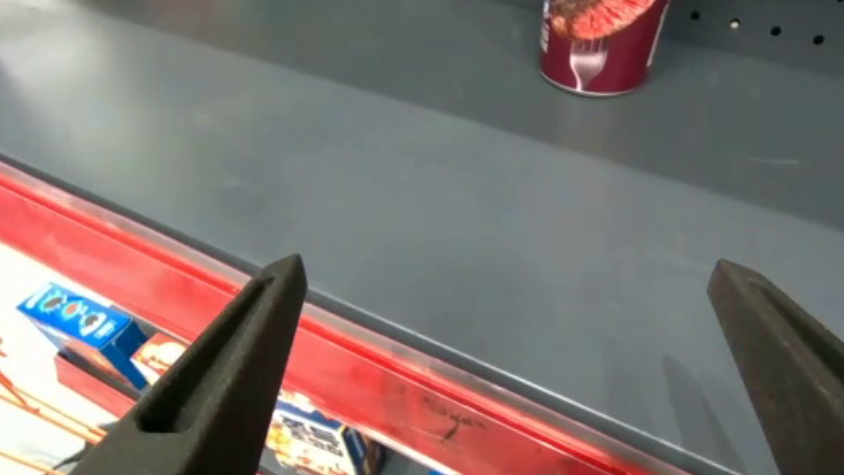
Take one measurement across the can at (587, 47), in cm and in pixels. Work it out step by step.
Physical size ≈ 5.9 cm
Opposite edges: (541, 47), (655, 47)
Size in the image = 655 - 541 = 114 px
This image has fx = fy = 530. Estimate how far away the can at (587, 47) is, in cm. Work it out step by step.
Distance = focal length × physical size / size in the image = 530 × 5.9 / 114 = 27.4 cm
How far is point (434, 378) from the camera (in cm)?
17.6
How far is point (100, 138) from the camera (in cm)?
26.1
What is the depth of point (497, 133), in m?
0.258
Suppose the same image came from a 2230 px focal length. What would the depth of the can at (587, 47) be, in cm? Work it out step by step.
Distance = focal length × physical size / size in the image = 2230 × 5.9 / 114 = 115.4 cm
